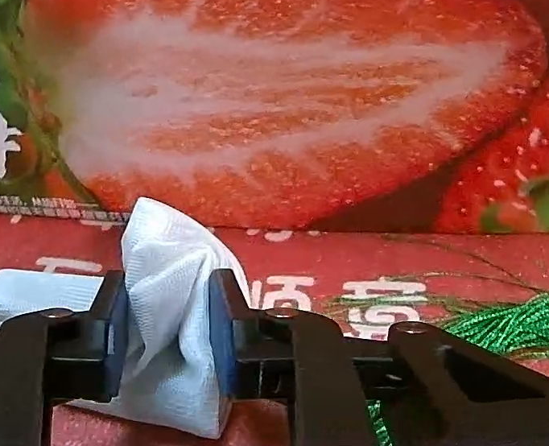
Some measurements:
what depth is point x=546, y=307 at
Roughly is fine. 7 in.
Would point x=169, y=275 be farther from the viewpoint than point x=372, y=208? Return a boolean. False
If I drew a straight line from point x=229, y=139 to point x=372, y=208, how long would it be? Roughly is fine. 2 in.
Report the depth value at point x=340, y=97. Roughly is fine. 7 in.
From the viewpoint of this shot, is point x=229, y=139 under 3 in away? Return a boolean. False
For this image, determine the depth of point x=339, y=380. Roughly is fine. 3 in.
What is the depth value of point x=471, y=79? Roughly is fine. 6 in.
